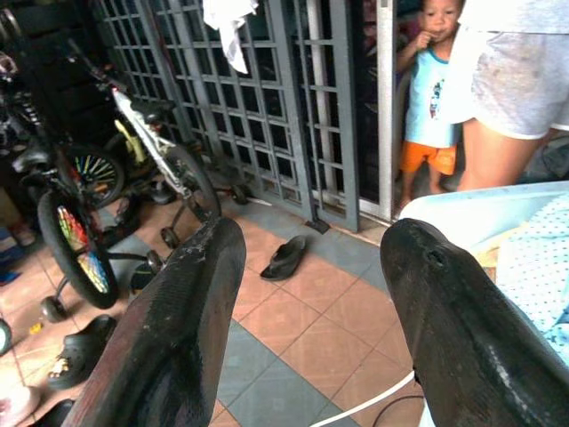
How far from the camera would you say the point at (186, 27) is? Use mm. Relative to the camera, the point at (186, 27) sits at a depth of 1350 mm.
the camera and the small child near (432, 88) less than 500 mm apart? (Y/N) N
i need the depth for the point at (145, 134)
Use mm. The camera is separated from the point at (145, 134) by 1540 mm.
